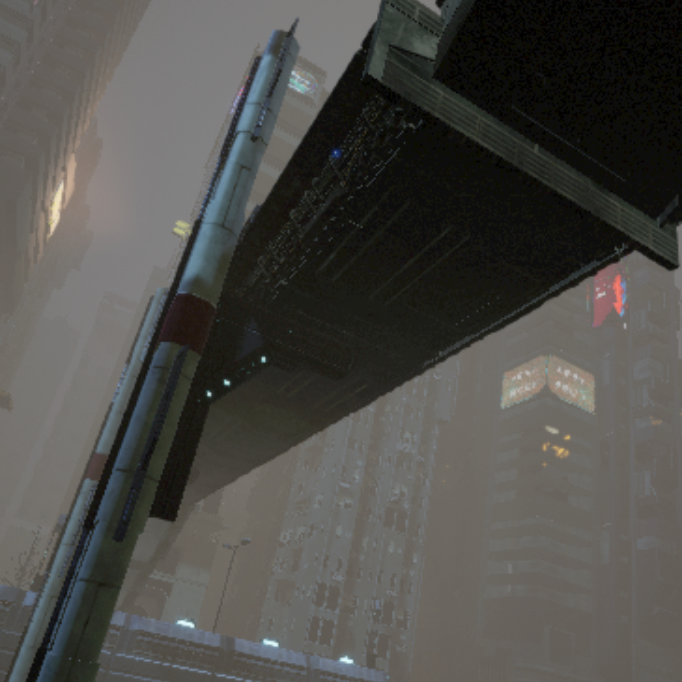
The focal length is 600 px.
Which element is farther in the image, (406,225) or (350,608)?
(350,608)

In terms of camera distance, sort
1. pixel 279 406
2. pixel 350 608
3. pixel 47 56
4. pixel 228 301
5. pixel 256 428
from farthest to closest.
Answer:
pixel 47 56 → pixel 350 608 → pixel 256 428 → pixel 279 406 → pixel 228 301

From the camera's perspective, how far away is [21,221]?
191ft

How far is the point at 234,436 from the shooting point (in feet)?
69.5

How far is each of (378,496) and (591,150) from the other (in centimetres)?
5487

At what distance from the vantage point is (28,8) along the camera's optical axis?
5497 cm

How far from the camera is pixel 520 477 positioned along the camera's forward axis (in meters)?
76.4

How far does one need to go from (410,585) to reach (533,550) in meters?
17.9

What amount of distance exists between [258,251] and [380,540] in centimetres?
4993

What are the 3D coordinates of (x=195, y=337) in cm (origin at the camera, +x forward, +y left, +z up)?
(1130, 277, 2)

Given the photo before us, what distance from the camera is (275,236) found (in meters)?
12.3

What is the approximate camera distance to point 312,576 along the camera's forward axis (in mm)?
53598

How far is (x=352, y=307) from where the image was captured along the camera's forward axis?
12.7m

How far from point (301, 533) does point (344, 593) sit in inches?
309

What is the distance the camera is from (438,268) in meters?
11.1

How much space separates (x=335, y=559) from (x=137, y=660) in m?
25.4

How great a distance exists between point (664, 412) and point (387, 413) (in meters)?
38.3

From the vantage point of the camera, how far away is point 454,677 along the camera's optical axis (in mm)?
66519

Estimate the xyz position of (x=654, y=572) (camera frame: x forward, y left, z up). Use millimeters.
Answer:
(66821, -35743, -26643)

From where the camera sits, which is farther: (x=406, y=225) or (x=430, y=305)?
(x=430, y=305)

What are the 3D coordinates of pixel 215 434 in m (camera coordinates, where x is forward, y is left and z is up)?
(21.37, 4.57, -3.47)

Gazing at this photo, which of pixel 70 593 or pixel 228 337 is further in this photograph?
pixel 228 337

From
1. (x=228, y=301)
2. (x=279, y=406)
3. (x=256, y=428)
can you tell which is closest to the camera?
(x=228, y=301)
